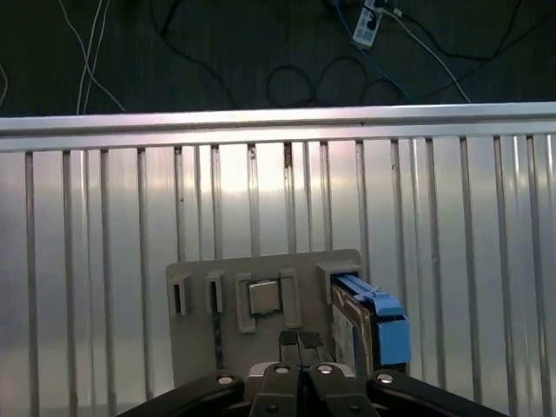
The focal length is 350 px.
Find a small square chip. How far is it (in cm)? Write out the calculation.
Position in the image: (262, 298)
Endpoints: (263, 280), (266, 313)
Span in pixels = √((266 − 263)² + (313 − 280)²) = 33 px
Physical span ≈ 3.4 cm
Depth = focal length × physical span / span in pixels = 350 × 3.4 / 33 = 36.1 cm
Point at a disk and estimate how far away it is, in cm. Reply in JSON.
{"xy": [370, 322], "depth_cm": 22.0}
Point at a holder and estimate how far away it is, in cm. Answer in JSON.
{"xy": [199, 347], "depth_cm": 35.8}
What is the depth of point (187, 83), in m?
1.225
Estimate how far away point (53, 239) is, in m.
0.363
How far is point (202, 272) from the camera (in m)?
0.361
